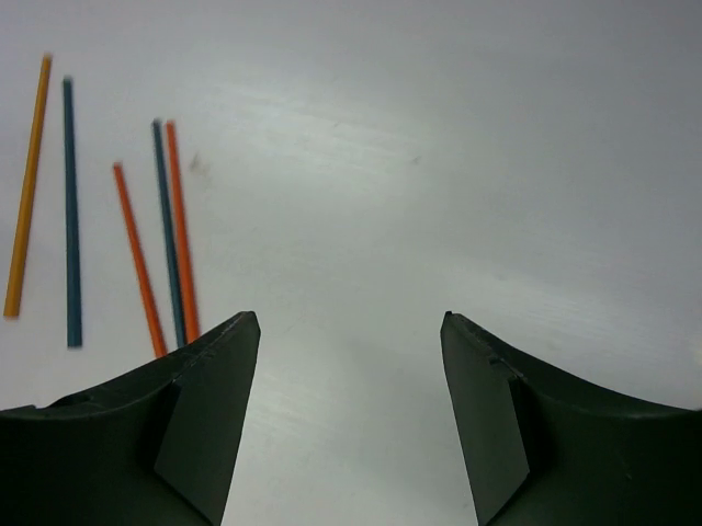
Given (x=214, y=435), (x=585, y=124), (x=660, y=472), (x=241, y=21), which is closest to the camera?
(x=660, y=472)

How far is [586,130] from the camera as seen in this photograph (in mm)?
243

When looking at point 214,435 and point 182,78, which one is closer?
point 214,435

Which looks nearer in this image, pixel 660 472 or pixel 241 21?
pixel 660 472

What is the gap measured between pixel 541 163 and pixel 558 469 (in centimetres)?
21.8

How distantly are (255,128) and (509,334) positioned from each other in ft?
0.662

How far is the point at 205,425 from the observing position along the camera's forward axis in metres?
0.098

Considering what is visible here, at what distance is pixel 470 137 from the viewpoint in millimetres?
254

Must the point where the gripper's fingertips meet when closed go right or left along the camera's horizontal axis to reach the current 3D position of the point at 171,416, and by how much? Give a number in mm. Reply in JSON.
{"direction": "left", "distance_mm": 33}

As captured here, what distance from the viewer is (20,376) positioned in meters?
0.313

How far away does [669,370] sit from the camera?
24.1 centimetres

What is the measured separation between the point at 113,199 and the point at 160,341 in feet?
0.335

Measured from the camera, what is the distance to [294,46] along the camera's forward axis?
0.882ft

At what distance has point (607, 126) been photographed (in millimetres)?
241

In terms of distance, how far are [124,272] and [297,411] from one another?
0.151 m

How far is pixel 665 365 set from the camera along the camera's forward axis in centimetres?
24.1

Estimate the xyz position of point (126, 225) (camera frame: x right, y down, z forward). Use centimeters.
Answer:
(-14.9, -2.4, 29.0)

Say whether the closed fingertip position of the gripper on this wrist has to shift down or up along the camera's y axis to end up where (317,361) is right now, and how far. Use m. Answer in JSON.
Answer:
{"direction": "down", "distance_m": 0.043}

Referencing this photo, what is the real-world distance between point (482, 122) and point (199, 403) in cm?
22.4

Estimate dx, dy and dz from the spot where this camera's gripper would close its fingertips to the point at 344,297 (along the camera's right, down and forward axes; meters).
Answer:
(-0.001, 0.002, 0.121)

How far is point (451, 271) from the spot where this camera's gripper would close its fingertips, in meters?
0.127

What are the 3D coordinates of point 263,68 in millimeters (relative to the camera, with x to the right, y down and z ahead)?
(-53, -122, 273)

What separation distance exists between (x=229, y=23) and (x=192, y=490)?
10.88 inches

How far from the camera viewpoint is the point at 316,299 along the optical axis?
27.3 cm

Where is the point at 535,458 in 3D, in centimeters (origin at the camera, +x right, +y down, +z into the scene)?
(3.2, 3.3, 7.3)

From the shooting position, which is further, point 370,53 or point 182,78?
point 182,78

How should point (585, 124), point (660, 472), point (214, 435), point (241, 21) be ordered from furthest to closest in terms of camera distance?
point (241, 21) → point (585, 124) → point (214, 435) → point (660, 472)
